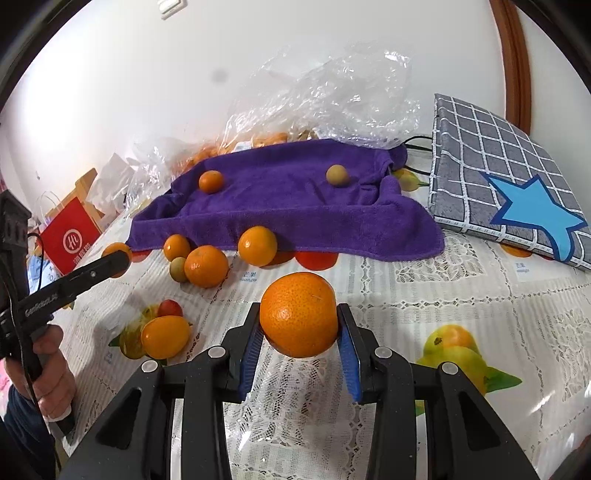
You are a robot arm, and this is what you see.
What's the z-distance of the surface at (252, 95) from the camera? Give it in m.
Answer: 0.405 meters
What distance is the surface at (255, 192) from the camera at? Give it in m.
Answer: 0.302 meters
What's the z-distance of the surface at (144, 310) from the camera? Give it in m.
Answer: 0.185 meters
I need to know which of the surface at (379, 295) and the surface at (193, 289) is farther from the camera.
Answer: The surface at (193, 289)
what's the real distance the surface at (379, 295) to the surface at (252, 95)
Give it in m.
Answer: 0.478 meters
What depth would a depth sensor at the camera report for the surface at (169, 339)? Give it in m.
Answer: 0.135 meters
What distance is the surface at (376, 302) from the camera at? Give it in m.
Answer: 0.149 meters
